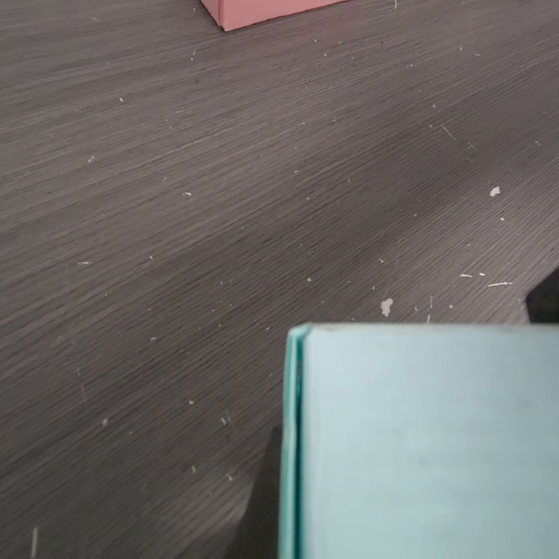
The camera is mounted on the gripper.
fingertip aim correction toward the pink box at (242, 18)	3.8 centimeters to the left; 13.7 centimeters up
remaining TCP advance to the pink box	21.5 centimeters
